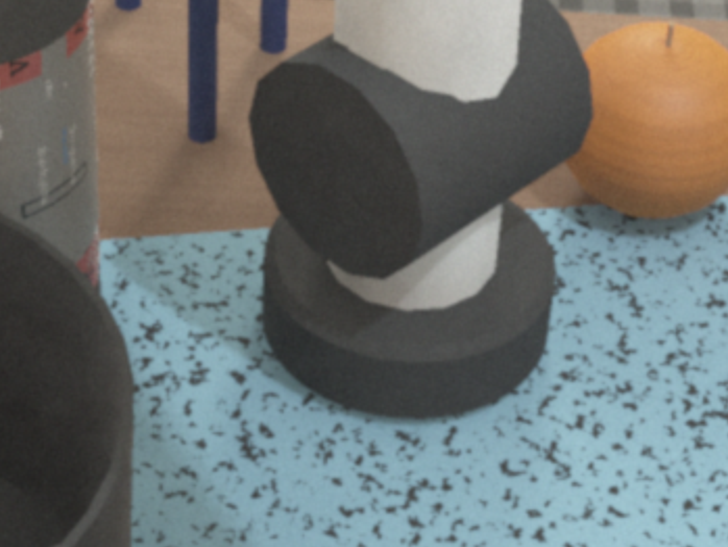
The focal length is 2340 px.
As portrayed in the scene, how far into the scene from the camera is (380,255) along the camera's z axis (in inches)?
29.99

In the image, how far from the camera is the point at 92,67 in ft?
2.423

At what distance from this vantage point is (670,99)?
850 mm

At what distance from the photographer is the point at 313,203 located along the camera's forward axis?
775mm
